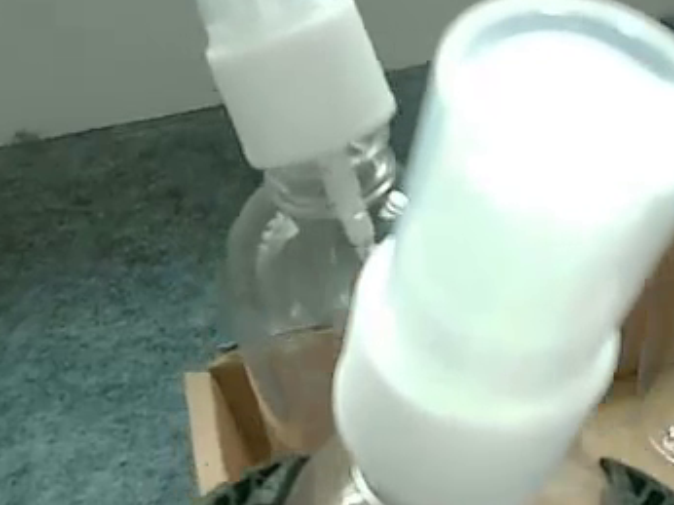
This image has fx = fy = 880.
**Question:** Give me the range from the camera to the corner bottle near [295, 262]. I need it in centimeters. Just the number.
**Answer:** 14.1

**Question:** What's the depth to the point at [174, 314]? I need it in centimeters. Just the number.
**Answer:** 27.3

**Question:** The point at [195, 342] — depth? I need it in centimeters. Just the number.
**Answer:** 26.2

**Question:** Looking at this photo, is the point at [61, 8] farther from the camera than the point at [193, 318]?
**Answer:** Yes

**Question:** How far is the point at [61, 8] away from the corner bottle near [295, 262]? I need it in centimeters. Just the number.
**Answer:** 24.1

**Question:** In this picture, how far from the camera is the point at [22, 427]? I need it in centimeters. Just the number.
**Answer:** 24.5

